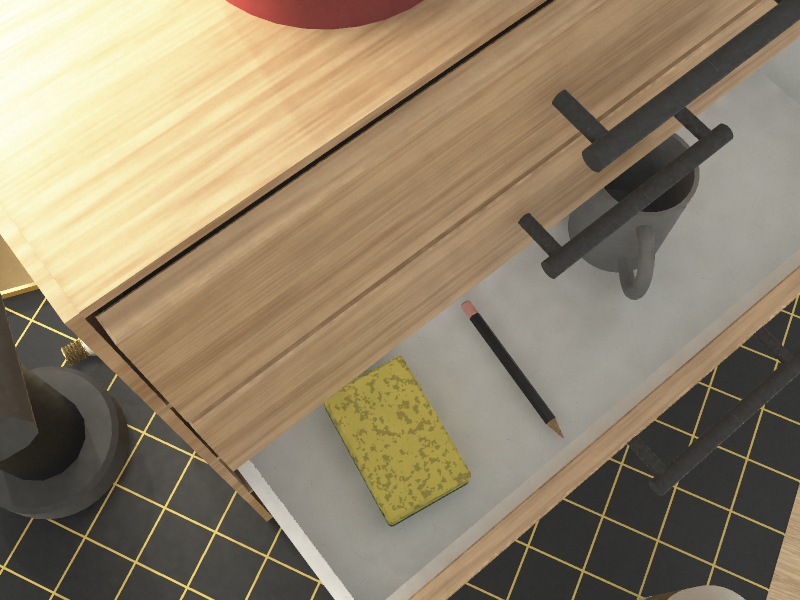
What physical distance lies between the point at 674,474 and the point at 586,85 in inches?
10.12

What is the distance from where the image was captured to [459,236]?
42.2 centimetres

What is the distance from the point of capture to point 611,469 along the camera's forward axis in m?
0.703

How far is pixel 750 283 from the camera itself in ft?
2.072

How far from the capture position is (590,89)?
386 millimetres

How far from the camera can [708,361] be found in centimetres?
50.6

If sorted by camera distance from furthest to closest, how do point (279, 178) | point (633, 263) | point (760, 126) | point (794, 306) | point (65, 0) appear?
point (794, 306) > point (760, 126) > point (633, 263) > point (65, 0) > point (279, 178)

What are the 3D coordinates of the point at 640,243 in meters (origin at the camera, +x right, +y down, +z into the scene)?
(0.149, -0.035, 0.560)

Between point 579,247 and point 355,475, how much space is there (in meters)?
0.222

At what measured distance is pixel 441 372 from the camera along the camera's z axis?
60.8 centimetres

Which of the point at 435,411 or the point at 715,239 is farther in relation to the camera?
the point at 715,239

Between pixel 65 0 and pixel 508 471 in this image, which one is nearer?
pixel 65 0

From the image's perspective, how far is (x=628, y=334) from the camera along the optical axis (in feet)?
2.027

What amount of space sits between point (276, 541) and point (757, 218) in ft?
1.403

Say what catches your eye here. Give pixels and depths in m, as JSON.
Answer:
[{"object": "sponge", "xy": [397, 441], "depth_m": 0.566}]

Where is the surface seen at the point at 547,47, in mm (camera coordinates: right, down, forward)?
(53, -90, 322)

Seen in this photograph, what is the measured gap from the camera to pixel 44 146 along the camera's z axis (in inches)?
11.52

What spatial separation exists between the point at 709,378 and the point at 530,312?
0.657 ft
